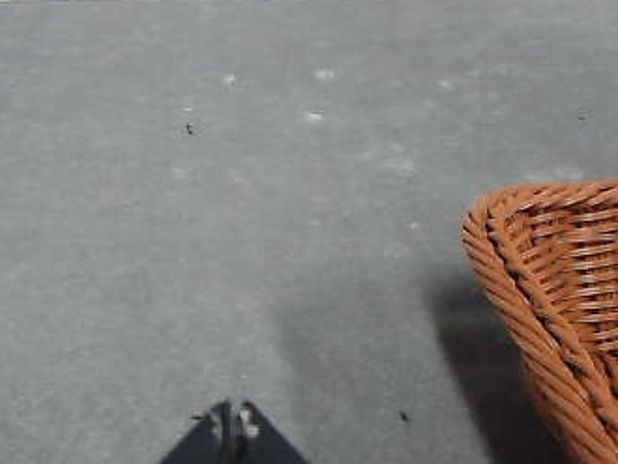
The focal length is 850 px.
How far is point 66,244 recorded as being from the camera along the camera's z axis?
1.286 ft

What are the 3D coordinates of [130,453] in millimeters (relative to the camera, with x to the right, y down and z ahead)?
(-60, 75, 281)

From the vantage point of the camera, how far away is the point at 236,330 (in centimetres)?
34.1

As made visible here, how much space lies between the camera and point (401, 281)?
375 millimetres

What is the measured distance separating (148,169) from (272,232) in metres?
0.093

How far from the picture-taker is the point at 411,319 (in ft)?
1.156

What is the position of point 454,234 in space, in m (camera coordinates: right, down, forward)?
(0.068, 0.001, 0.411)

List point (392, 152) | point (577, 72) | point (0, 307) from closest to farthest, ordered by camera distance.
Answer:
point (0, 307) < point (392, 152) < point (577, 72)

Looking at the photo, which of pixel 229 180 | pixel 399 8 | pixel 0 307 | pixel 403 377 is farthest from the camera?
pixel 399 8

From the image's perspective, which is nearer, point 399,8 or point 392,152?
point 392,152

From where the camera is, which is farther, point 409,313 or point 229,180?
point 229,180

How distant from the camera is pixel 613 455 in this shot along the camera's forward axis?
20.7 cm

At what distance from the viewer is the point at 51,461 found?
27.6 cm

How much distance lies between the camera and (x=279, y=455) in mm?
110

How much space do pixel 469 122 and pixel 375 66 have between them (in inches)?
4.12

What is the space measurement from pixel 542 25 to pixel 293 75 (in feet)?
0.725

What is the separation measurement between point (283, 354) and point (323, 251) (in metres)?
0.077

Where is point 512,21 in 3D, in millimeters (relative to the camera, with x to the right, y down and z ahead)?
(157, -164, 687)

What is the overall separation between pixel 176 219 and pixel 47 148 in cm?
11.2

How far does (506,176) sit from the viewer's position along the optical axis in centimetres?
46.3

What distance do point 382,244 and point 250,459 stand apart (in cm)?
29.8

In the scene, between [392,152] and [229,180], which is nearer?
[229,180]

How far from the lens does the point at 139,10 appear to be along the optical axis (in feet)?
2.295
